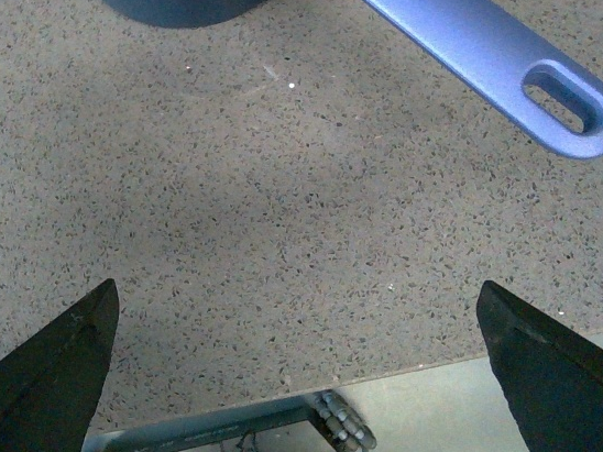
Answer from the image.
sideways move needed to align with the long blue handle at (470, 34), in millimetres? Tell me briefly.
Roughly 72 millimetres right for the long blue handle at (470, 34).
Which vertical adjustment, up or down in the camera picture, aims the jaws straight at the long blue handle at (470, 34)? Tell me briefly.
Go up to aim at the long blue handle at (470, 34).
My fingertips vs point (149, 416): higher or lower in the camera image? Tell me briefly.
In the camera image, the fingertips appear higher than point (149, 416).
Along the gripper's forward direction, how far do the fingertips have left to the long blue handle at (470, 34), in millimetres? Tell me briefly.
93 millimetres more.
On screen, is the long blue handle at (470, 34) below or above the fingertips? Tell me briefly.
The long blue handle at (470, 34) appears above the fingertips in the photo.
